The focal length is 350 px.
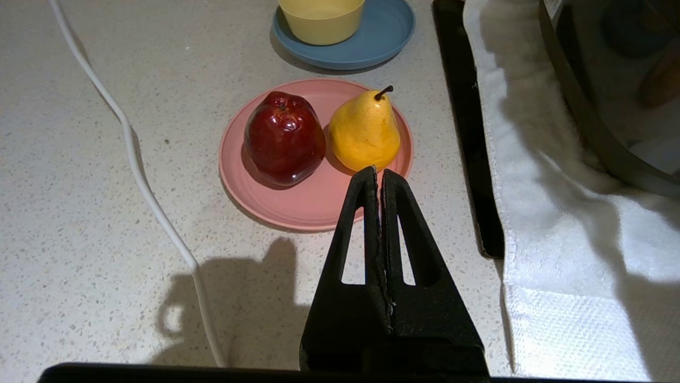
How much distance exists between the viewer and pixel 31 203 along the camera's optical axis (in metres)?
0.349

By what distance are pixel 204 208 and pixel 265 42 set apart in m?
0.277

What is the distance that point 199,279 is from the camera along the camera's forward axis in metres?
0.307

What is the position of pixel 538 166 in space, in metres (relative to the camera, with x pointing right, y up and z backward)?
(0.211, 0.032, -0.370)

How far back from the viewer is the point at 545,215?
33.4 centimetres

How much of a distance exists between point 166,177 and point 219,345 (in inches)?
7.33

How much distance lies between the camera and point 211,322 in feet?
0.943

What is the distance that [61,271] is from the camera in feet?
1.024

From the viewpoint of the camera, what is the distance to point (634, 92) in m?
0.301

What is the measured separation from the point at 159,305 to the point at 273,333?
10.2 centimetres

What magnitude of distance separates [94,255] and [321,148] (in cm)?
23.3

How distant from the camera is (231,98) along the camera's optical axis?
43.2 cm

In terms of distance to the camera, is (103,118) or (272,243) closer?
(272,243)

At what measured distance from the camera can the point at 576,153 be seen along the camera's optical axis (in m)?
0.373

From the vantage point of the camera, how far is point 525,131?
0.397m

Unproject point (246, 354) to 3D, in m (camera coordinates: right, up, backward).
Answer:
(-0.075, -0.125, -0.275)

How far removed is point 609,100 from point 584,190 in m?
0.088

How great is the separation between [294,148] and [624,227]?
12.19 inches

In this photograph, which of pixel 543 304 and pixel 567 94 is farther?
pixel 567 94

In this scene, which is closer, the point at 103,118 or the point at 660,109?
the point at 660,109

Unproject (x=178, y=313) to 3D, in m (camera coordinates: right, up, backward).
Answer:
(-0.138, -0.098, -0.292)
